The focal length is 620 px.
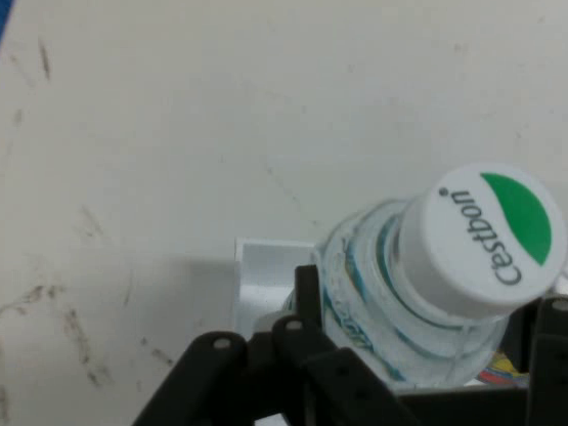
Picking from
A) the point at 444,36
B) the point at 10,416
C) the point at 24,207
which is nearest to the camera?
the point at 10,416

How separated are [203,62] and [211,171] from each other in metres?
0.09

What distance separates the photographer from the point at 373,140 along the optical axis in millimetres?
442

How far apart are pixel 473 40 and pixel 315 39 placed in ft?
0.41

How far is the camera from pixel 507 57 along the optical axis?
47.9cm

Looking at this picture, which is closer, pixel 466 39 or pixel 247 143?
pixel 247 143

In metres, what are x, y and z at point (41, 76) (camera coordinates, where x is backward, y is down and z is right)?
(-0.437, -0.094, -0.167)

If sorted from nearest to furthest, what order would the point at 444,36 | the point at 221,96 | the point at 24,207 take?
the point at 24,207
the point at 221,96
the point at 444,36

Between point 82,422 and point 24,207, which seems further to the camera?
point 24,207

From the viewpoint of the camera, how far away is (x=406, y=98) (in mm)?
457

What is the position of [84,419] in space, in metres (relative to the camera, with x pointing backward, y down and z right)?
(-0.357, 0.118, -0.113)

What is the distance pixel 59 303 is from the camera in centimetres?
38.0

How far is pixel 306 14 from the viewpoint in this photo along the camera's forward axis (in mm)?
478

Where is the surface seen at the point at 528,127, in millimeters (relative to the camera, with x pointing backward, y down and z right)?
(-457, -63, 181)

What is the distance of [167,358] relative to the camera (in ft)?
1.22

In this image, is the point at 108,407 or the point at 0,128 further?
the point at 0,128

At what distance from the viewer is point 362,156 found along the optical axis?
1.431 feet

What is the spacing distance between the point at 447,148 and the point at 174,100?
0.20 meters

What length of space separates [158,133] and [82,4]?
0.12m

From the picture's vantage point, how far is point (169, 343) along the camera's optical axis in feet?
1.24

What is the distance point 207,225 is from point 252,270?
2.41 inches

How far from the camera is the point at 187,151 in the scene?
426mm

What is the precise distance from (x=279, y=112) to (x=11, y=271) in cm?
20.4
